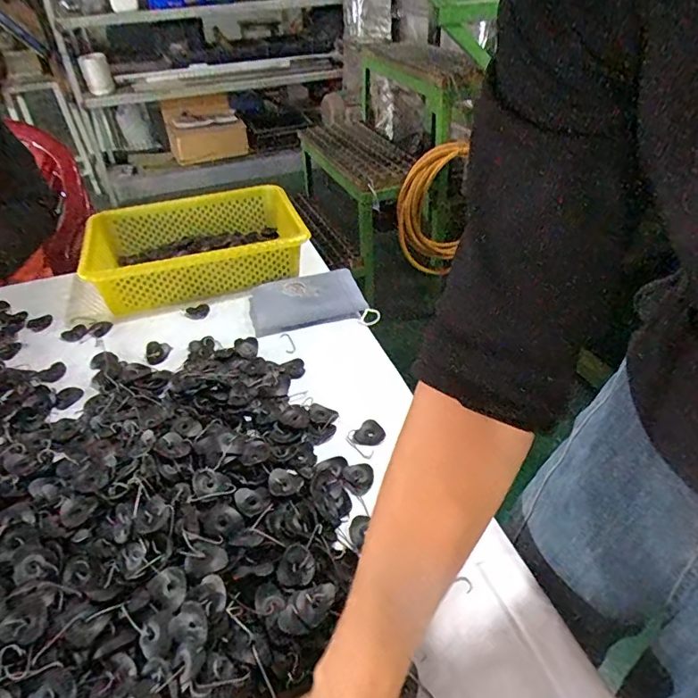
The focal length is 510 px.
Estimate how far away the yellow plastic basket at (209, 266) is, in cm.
90.6
